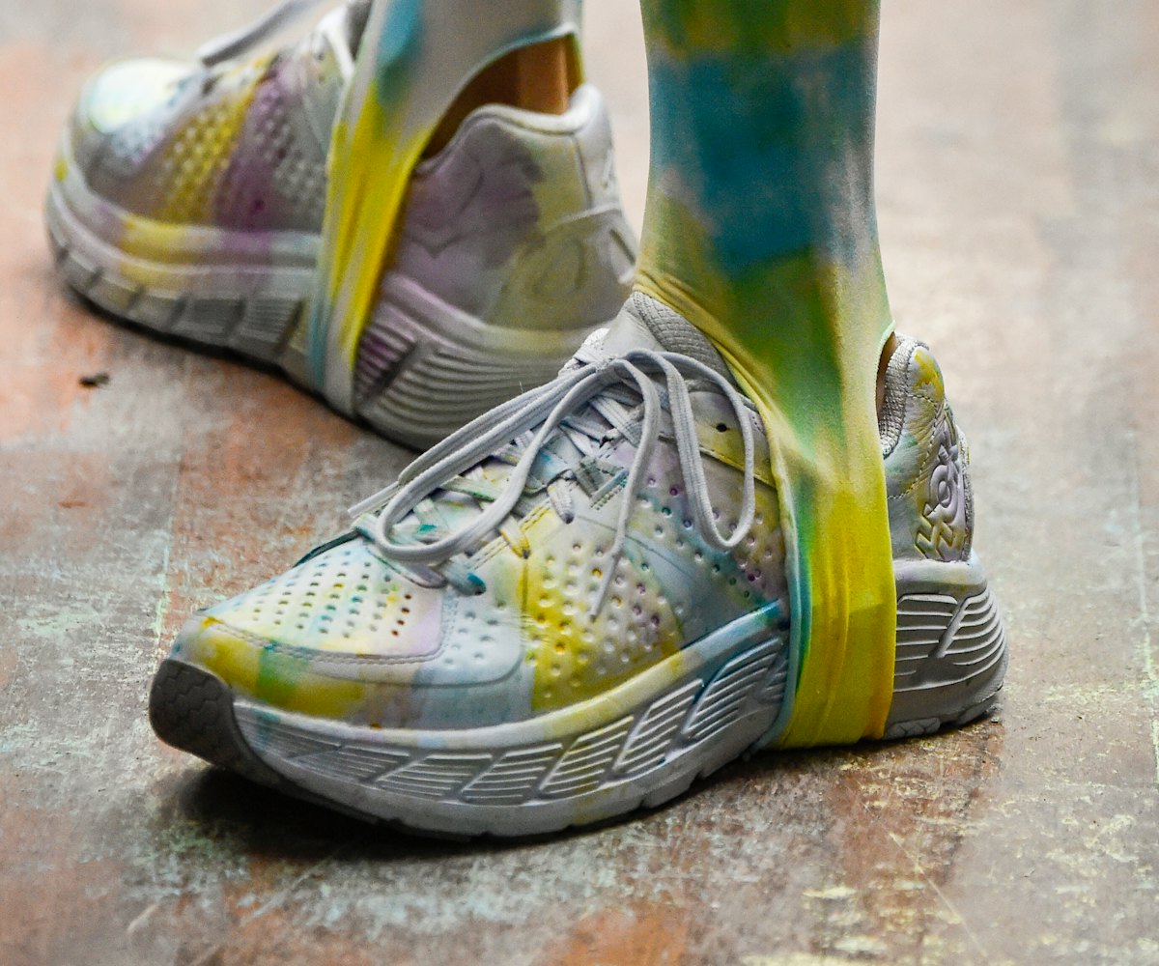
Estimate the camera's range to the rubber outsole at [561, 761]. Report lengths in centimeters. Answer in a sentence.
I'd estimate 80.5 cm.
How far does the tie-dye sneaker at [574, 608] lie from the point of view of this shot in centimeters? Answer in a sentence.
It's roughly 81.3 cm from the lens.
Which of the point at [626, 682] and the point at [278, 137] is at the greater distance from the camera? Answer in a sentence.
The point at [278, 137] is more distant.
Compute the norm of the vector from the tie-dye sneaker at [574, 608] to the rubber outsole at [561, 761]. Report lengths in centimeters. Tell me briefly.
Roughly 4.9 cm.
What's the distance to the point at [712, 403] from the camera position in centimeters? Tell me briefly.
Close to 83.3 cm.
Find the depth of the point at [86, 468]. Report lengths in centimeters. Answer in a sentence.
It's roughly 107.2 cm from the lens.
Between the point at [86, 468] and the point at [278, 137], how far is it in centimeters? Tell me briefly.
18.7 cm or so.
